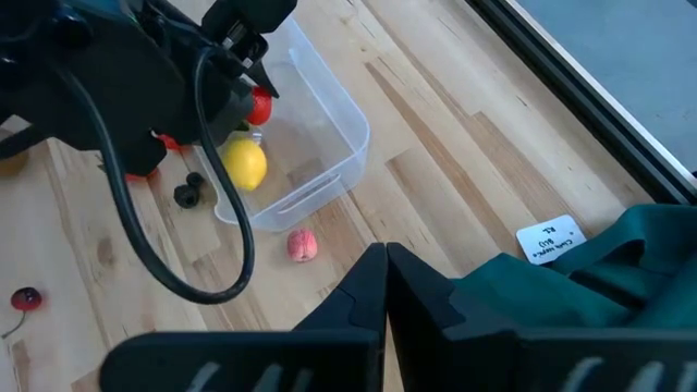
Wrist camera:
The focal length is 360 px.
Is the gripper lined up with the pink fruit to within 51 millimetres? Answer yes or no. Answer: No.
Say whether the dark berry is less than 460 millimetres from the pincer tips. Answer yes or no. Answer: Yes.
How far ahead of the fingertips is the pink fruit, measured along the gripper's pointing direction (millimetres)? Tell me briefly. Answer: Approximately 197 millimetres.
